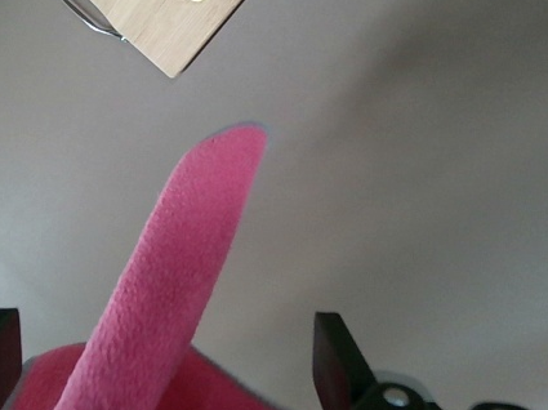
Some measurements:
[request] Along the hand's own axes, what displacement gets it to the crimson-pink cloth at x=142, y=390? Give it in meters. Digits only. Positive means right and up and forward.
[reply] [-0.008, -0.015, -0.015]
